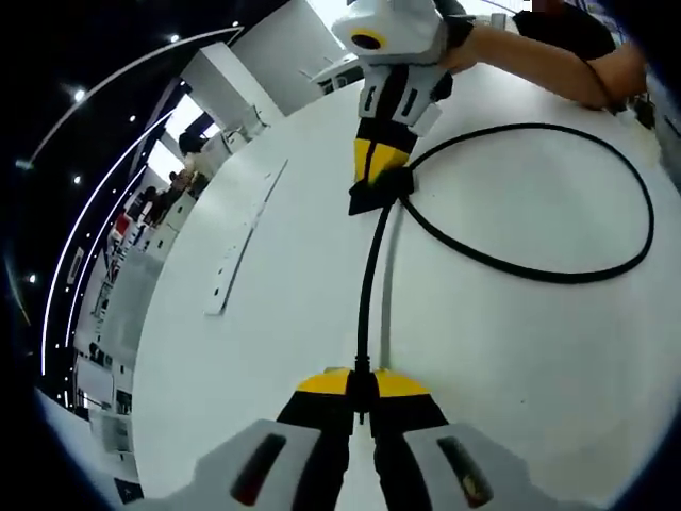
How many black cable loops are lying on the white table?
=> One
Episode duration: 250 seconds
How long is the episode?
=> 250 seconds
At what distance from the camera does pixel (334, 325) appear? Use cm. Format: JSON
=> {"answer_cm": 15.5}
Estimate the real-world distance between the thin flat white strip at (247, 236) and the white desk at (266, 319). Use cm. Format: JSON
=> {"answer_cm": 15.0}
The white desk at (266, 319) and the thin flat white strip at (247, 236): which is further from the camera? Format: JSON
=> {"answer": "thin flat white strip"}
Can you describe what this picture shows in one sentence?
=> A fisheye view shows two grippers with yellow and black tips handling a looped black cable over a white table in a large room, with a person's arm at the top.
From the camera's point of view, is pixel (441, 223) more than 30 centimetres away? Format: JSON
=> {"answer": false}
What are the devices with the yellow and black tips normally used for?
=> Gripping and holding objects
